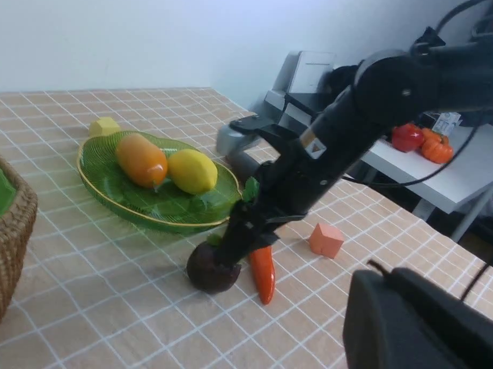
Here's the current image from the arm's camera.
Would a 10 centimeters slot accommodate the lemon widthwise? (yes/no)
=> Yes
The lemon is how far from the camera?
=> 70.1 centimeters
